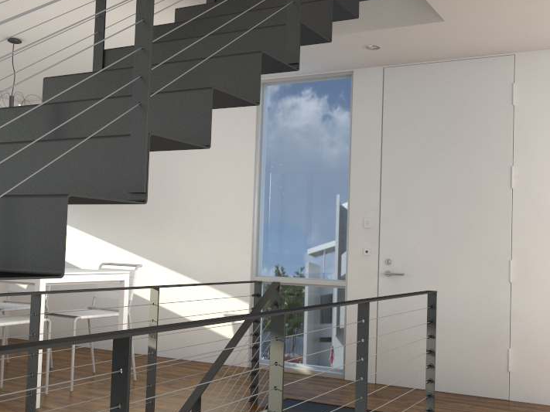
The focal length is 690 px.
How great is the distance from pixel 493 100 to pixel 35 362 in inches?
125

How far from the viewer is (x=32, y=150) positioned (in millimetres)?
1820

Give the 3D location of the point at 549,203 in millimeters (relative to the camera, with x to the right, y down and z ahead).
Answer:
(1695, -15, 4169)

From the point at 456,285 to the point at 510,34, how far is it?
1.60 meters

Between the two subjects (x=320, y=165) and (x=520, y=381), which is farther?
(x=320, y=165)

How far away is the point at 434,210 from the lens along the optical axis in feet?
14.8

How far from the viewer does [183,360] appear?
17.7ft

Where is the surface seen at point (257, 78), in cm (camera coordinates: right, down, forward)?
(-5, -38, 208)

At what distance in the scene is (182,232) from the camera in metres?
5.54

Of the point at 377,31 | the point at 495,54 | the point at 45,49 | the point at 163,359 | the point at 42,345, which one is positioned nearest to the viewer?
the point at 42,345

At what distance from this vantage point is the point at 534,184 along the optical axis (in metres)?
4.22

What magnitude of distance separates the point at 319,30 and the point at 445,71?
2.25m

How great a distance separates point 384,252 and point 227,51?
257 centimetres

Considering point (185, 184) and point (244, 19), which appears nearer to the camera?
point (244, 19)

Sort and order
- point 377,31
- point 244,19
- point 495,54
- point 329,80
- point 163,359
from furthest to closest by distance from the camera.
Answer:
point 163,359 > point 329,80 > point 495,54 > point 377,31 > point 244,19

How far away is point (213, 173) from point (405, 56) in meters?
1.78

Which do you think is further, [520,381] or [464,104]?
[464,104]

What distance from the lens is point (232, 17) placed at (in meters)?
2.74

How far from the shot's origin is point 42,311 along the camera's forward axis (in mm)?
3732

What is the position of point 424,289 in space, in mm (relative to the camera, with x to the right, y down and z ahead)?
(994, 556, 4519)

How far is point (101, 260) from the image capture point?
5.94 metres

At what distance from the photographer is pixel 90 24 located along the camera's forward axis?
414cm

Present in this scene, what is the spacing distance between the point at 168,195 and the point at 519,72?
2865mm
